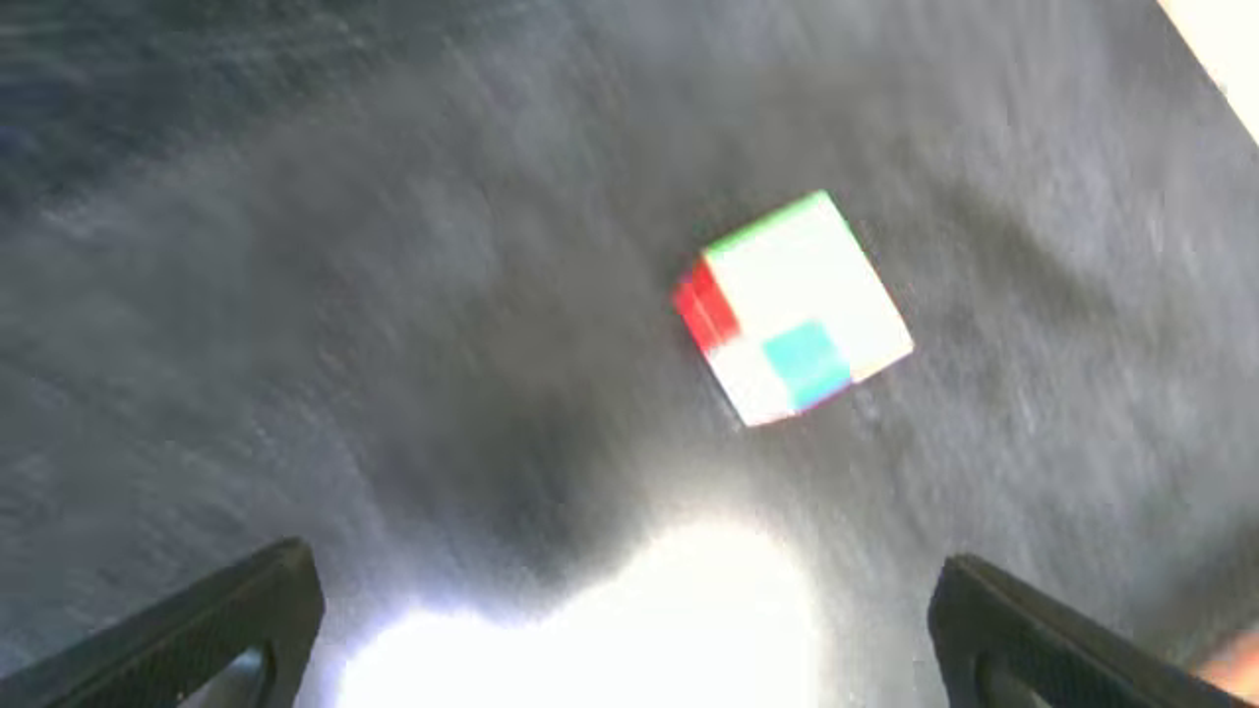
What's the camera's distance to the mat located at [296, 276]? I need it in millimeters. No need to be exact.
Answer: 242 millimetres
How about the cube located at [799, 311], does it exceed 100 millimetres across? (Y/N)
Answer: N
what's the real distance the cube located at [799, 311] to the mat located at [296, 276]
I need it in millimeters. No need to be exact.
Answer: 185 millimetres
